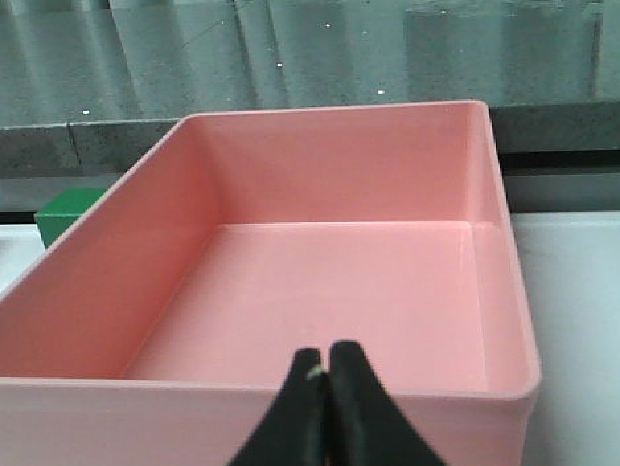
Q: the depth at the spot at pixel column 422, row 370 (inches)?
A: 14.8
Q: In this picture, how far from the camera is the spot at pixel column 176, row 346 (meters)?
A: 0.420
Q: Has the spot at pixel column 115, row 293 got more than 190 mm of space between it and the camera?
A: Yes.
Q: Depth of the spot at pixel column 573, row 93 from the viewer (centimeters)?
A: 50.1
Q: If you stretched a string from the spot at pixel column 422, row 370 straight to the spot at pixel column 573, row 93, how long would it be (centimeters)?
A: 26.5
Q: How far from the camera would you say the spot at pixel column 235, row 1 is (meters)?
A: 1.088
